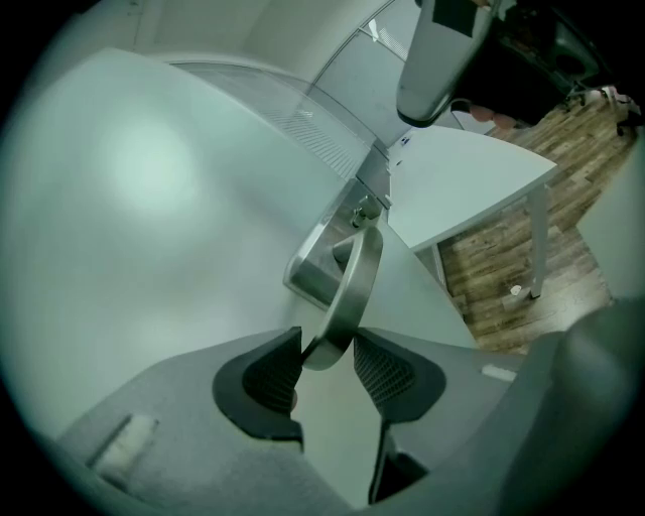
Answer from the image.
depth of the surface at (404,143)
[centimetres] Close to 125.5 centimetres.
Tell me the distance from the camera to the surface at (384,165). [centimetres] Approximately 100.1 centimetres.
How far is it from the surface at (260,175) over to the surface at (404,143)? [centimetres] Roughly 164.8 centimetres in a straight line.
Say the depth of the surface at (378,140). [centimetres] 164.4 centimetres, roughly.
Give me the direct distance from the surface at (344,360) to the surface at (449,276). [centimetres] Looks like 102.9 centimetres.
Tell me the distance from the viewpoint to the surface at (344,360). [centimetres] Around 29.1 centimetres.
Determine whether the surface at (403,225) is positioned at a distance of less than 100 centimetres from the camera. yes
